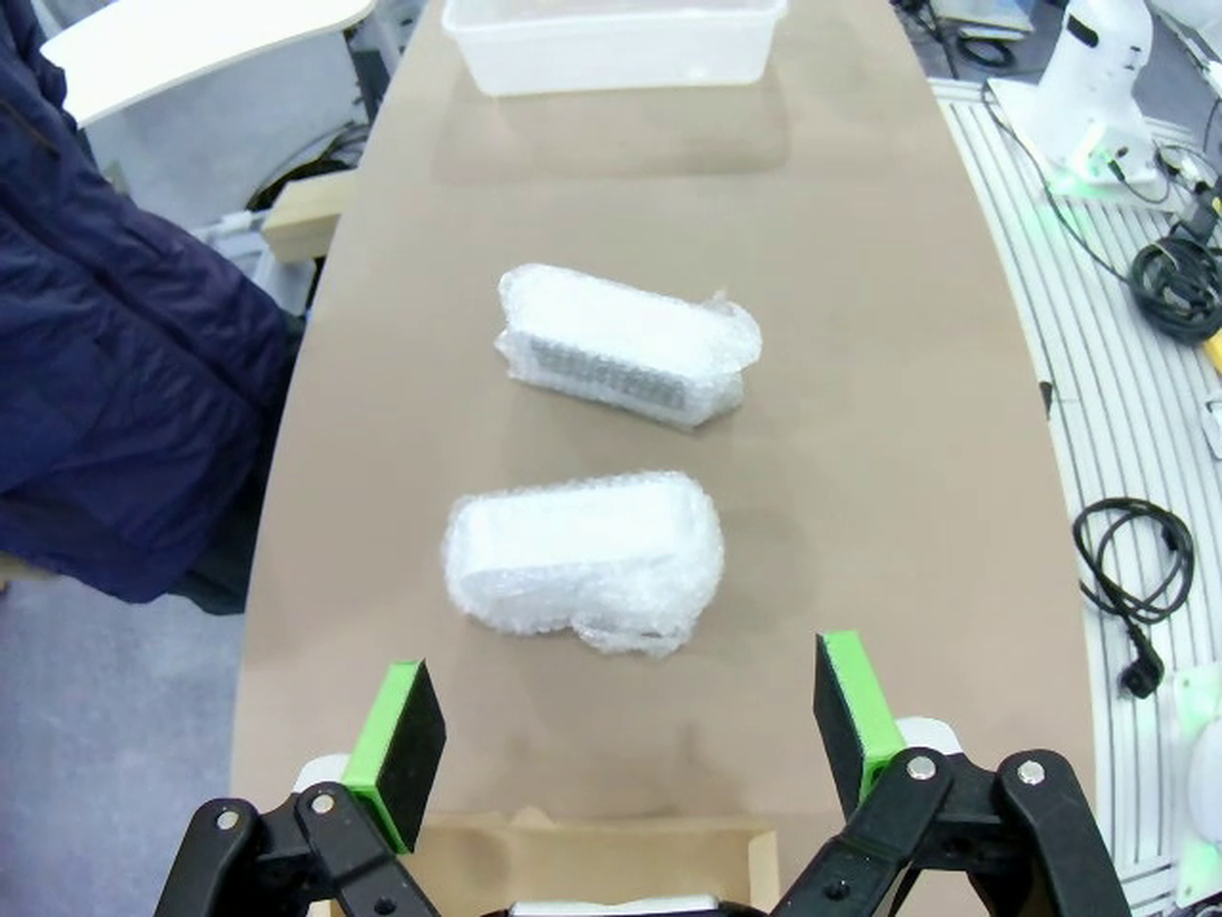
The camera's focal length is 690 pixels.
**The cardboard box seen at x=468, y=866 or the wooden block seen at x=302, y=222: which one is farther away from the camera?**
the wooden block

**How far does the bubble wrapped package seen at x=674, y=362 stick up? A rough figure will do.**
8 centimetres

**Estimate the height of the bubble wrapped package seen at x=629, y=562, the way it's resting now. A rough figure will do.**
9 centimetres

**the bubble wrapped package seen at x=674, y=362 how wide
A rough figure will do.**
8 centimetres

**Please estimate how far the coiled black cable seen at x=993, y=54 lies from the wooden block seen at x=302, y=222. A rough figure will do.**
239 centimetres

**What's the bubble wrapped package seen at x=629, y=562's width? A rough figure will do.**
9 centimetres

